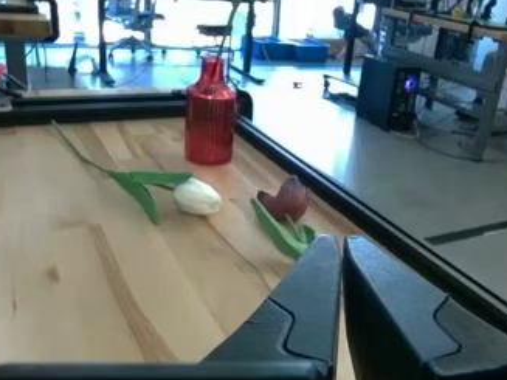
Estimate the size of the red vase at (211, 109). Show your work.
Actual size ≈ 12.6 cm
Endpoints: (209, 164), (214, 57)
Size in pixels = √((214 - 209)² + (164 - 57)²) = 107 px
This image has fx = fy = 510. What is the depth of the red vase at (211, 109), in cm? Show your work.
Depth = focal length × actual size / size in pixels = 510 × 12.6 / 107 = 60.1 cm
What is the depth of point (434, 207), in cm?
258.5
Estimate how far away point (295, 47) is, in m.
5.277
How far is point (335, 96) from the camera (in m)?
4.291
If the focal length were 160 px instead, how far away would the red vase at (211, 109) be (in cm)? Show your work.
Depth = focal length × actual size / size in pixels = 160 × 12.6 / 107 = 18.8 cm
